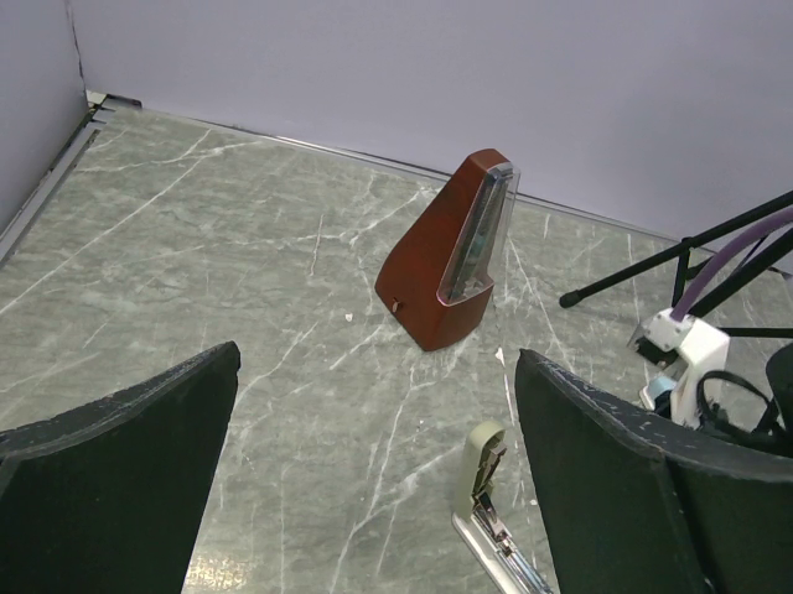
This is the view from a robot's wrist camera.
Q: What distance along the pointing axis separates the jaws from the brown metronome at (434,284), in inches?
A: 9.3in
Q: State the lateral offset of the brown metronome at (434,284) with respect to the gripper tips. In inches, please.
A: 1.6in right
